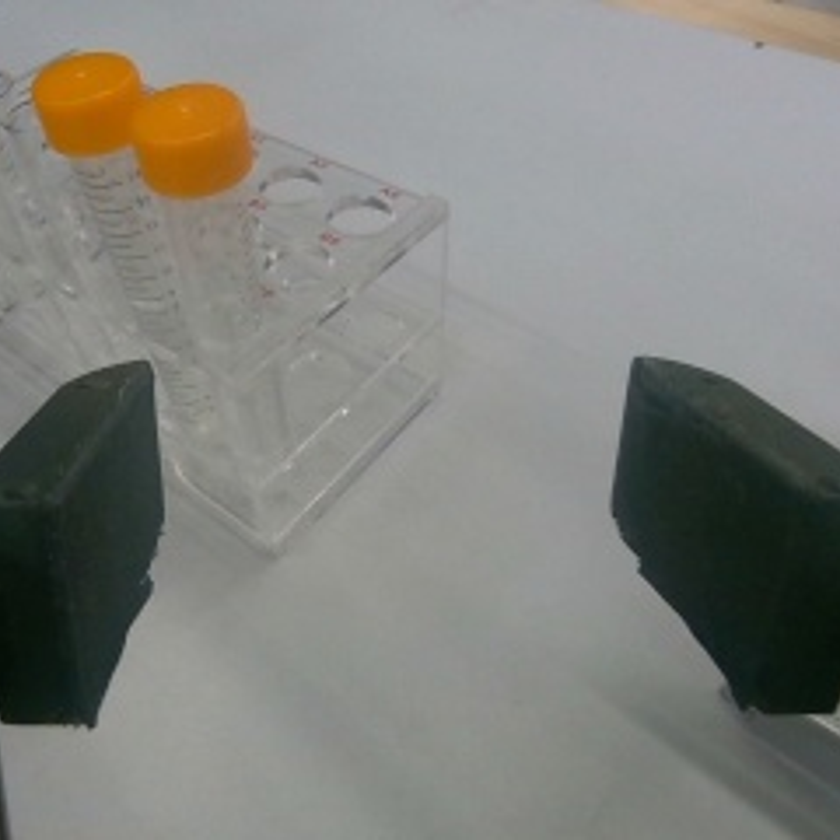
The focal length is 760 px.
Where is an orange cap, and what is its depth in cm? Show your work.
Pixel: (190, 127)
Edge pixels: (137, 156), (245, 125)
Span in the image = √((245 − 137)² + (156 − 125)²) = 112 px
True span ≈ 1.9 cm
Depth = focal length × true span ÷ span in the image = 760 × 1.9 ÷ 112 = 12.9 cm
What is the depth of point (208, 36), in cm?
42.5
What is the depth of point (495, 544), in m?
0.212
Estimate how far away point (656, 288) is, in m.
0.273
